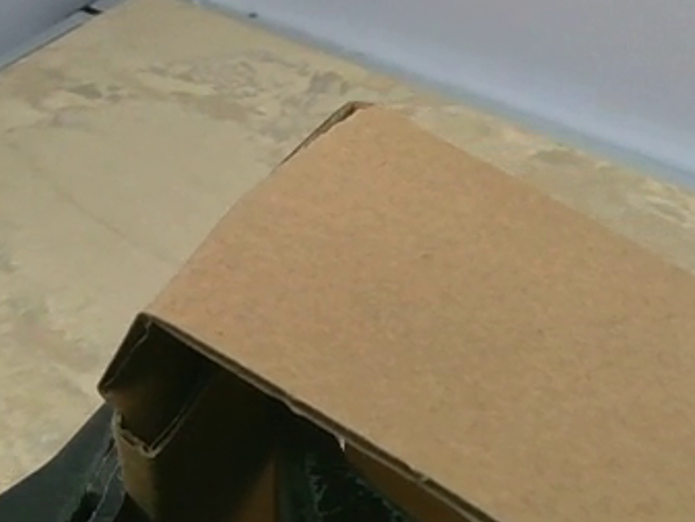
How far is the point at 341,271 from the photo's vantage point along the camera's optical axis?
11.5 centimetres

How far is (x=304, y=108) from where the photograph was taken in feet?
1.509

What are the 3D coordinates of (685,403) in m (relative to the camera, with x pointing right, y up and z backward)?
(0.042, -0.018, -0.115)

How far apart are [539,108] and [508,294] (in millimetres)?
390

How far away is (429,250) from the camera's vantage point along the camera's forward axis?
120 millimetres

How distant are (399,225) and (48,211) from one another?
0.302 meters

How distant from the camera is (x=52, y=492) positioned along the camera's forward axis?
0.315ft

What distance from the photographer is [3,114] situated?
43.9 centimetres

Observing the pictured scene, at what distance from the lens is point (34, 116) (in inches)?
17.29

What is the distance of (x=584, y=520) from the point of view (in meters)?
0.099

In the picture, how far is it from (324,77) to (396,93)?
4.1 cm

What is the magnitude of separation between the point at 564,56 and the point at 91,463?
16.37 inches

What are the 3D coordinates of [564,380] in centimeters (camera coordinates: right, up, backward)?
(2.6, -1.5, -11.2)

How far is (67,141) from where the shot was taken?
0.427 m

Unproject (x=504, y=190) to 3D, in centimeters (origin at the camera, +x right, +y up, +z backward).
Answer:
(2.2, 1.0, -13.2)

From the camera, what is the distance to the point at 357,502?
96 millimetres

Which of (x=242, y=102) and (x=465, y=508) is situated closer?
(x=465, y=508)

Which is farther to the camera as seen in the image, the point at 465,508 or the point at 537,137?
the point at 537,137

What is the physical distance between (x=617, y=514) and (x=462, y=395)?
2.1cm

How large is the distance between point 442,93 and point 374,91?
0.159 ft
